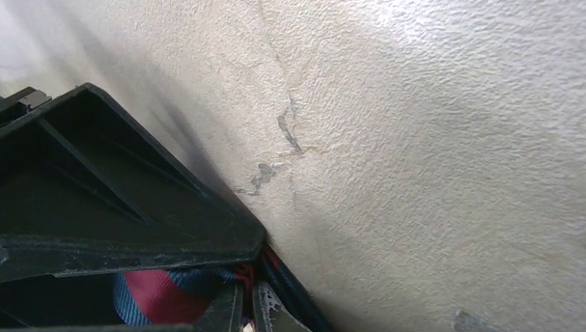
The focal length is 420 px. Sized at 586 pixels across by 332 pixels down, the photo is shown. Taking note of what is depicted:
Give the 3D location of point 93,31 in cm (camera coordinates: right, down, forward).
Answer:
(-9.0, -6.1, 18.3)

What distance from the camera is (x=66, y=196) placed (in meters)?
0.121

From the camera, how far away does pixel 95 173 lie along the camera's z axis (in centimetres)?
12.2

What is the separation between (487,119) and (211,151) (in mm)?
96

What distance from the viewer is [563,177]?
72mm

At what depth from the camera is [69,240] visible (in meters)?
0.107

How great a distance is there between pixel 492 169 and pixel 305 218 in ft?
0.192

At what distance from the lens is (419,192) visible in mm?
93

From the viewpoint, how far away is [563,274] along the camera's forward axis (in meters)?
0.078

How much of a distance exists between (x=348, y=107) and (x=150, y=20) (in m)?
0.086

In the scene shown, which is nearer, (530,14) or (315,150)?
(530,14)

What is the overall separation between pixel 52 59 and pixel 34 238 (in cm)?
18.1

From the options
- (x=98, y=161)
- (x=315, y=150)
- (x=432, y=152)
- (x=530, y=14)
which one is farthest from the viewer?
(x=98, y=161)

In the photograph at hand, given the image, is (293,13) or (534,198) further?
(293,13)

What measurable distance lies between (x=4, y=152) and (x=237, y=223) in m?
0.073

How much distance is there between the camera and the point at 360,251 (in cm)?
11.4

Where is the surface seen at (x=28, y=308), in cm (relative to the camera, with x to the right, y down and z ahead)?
(-9.6, 5.2, 14.2)

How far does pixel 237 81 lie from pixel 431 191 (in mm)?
63

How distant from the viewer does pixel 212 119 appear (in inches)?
5.52

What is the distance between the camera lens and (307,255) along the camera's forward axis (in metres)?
0.133

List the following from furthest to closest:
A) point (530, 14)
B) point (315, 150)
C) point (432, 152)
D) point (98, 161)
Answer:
point (98, 161), point (315, 150), point (432, 152), point (530, 14)

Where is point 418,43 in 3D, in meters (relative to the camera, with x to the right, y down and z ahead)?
(0.023, -0.023, 0.080)

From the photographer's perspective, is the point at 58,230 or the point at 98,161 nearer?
the point at 58,230
